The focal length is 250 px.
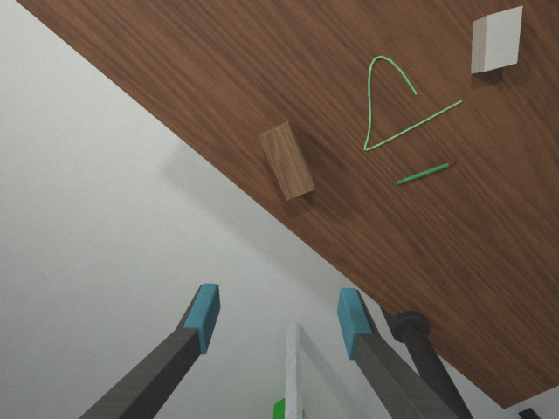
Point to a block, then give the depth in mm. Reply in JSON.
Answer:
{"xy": [286, 161], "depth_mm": 405}

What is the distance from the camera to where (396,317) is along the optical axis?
604 mm

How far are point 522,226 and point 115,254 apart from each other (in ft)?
5.88

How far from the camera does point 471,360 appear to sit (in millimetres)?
657

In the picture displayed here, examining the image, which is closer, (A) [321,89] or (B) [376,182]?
(A) [321,89]

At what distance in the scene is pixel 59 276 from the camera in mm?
1594

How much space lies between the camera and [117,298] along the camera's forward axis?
64.78 inches

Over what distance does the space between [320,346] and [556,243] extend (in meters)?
1.52

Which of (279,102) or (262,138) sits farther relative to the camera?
(279,102)

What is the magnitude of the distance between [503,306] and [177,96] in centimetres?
82.7

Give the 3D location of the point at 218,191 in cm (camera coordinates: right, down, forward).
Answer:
(-31.8, -9.4, 132.1)

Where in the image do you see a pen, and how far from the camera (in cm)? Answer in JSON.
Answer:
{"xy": [424, 173], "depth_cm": 46.6}

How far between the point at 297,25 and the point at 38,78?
138.7 centimetres

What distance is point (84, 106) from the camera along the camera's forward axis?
46.74 inches

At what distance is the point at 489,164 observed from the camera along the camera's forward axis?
46.1cm

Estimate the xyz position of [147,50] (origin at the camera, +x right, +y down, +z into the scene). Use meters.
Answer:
(-0.218, -0.263, 0.416)

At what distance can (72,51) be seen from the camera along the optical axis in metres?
1.10

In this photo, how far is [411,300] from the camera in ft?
1.94
